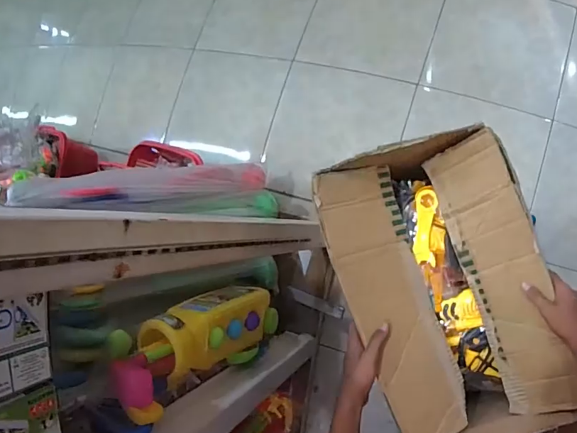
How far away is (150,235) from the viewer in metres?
0.44

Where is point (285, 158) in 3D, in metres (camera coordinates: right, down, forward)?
(-0.012, -0.175, 1.331)

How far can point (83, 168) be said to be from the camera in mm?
1394

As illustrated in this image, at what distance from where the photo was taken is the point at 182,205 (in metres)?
0.81

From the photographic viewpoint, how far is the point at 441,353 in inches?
24.90

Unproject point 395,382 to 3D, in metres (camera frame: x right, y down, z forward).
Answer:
(0.148, 0.244, 0.597)

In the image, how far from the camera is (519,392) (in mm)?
578

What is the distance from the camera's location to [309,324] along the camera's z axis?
119.1cm

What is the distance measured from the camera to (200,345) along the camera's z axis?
0.69 meters

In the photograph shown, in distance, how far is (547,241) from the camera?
1040 millimetres

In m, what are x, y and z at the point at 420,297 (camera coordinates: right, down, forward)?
(0.211, 0.130, 0.669)

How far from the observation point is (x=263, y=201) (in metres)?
1.07
